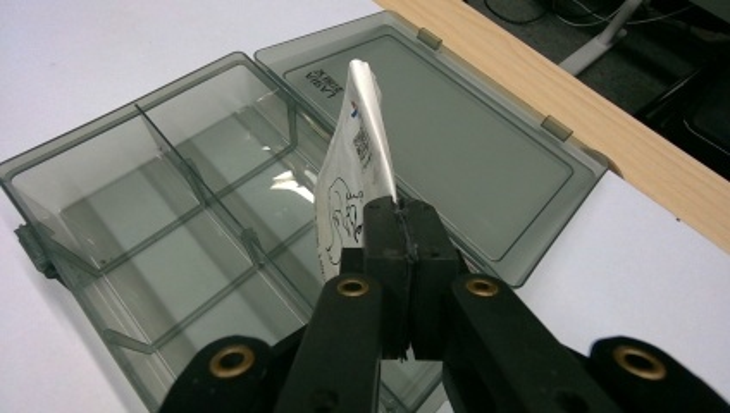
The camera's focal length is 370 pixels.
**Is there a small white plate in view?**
No

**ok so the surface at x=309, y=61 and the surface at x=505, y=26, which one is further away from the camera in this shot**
The surface at x=505, y=26

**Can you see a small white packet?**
Yes

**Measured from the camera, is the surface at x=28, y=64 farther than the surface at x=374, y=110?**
Yes

